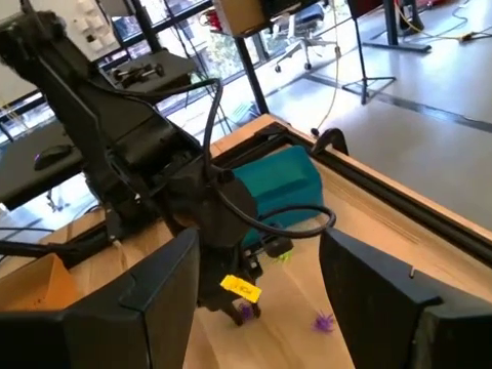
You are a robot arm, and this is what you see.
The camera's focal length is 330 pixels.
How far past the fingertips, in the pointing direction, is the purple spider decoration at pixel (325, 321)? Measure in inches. 8.4
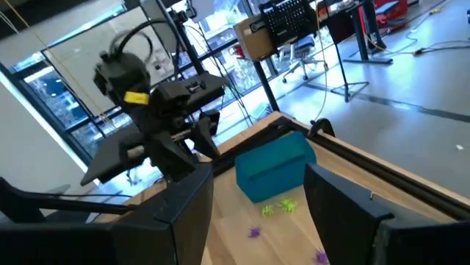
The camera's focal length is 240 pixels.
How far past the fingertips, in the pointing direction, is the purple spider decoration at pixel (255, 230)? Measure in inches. 11.4
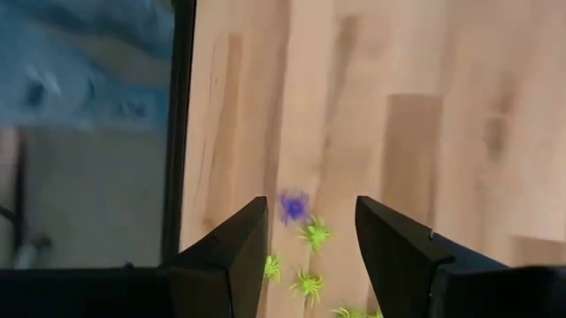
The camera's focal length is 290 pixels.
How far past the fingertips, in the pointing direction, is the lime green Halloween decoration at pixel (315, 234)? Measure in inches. 4.5
